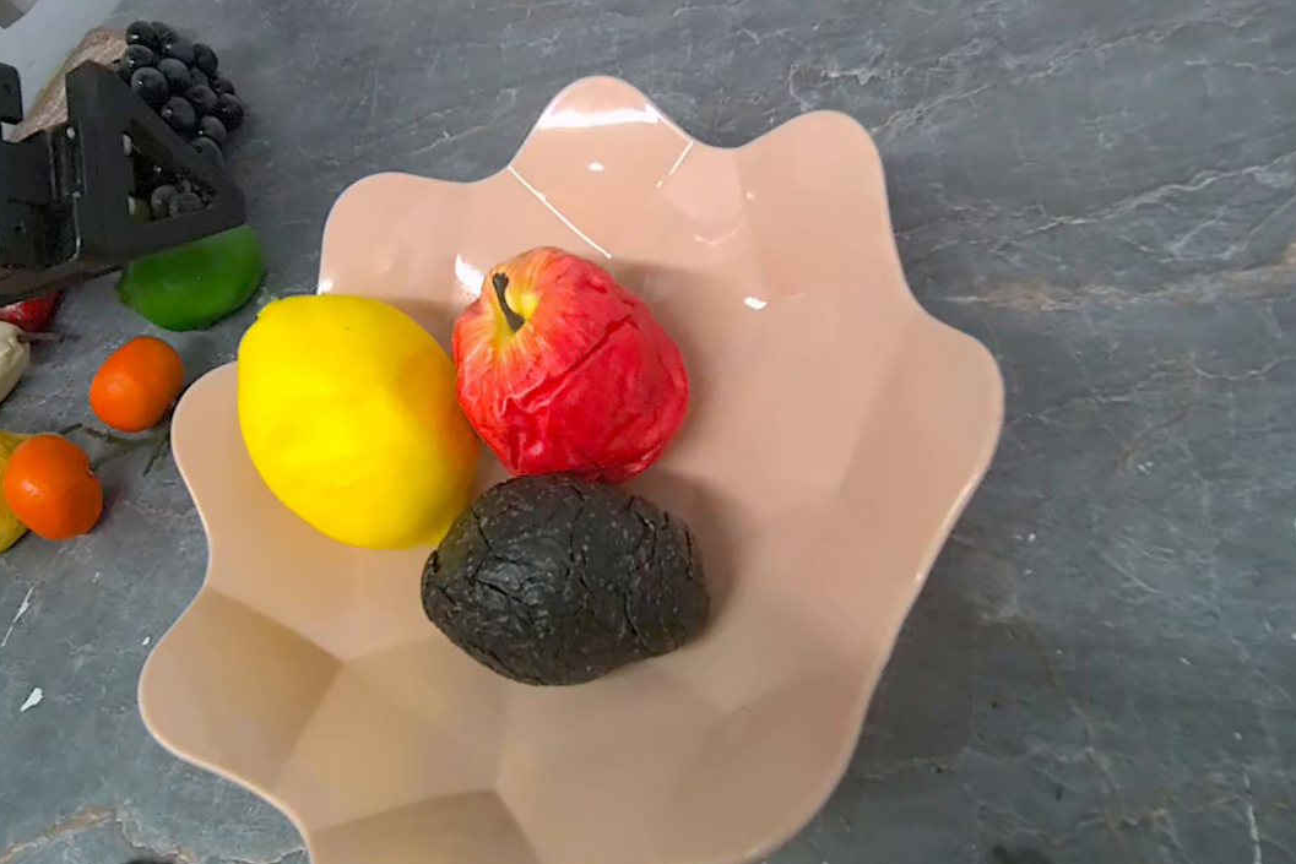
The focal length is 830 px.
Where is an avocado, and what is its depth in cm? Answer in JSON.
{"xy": [568, 591], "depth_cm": 21.4}
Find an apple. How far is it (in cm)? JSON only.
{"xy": [568, 356], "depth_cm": 23.6}
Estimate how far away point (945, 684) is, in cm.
22.4
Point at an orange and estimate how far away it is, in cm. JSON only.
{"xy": [53, 488], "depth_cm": 35.2}
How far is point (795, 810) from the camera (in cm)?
15.8
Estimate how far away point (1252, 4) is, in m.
0.294
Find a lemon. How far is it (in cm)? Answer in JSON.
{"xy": [363, 447], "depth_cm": 24.5}
